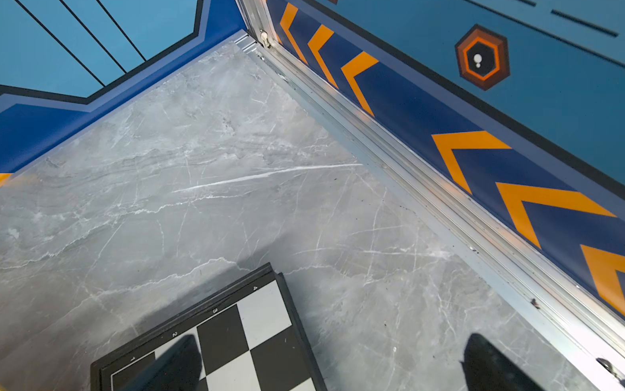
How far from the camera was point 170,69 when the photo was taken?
49.4cm

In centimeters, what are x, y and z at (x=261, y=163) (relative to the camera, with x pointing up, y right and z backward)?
(3.7, -6.2, -33.7)

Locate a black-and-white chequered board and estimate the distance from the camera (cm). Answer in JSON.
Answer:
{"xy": [247, 356], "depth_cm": 20.5}

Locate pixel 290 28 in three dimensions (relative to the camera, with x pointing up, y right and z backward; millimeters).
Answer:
(255, -34, -443)

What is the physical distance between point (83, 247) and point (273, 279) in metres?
0.260

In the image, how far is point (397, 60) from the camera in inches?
10.99

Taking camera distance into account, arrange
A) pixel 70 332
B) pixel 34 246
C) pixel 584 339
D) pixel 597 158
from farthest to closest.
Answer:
pixel 34 246 > pixel 70 332 > pixel 584 339 > pixel 597 158

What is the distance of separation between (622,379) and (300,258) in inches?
10.77

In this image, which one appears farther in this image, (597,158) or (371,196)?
(371,196)

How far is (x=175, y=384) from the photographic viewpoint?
0.275 feet

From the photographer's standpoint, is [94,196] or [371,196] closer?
[371,196]

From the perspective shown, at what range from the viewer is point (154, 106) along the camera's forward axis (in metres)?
0.434

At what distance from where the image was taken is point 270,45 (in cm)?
49.9

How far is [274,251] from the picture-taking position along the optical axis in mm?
279

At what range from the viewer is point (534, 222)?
9.78 inches

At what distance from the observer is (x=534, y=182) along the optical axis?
221 millimetres

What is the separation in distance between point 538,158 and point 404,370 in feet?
0.631

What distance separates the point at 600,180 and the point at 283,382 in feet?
0.857
